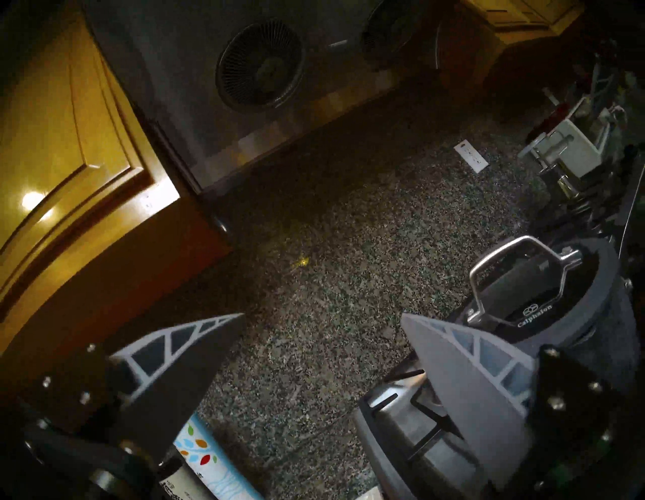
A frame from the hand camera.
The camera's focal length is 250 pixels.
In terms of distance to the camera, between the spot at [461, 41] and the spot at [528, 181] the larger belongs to the spot at [528, 181].
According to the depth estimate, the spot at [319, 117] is 64 cm from the camera.
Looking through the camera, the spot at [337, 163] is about 68 cm away.
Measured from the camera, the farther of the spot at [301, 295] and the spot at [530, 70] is the spot at [530, 70].
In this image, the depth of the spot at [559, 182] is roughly 52 cm.
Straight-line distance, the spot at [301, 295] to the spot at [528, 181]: 83 cm.
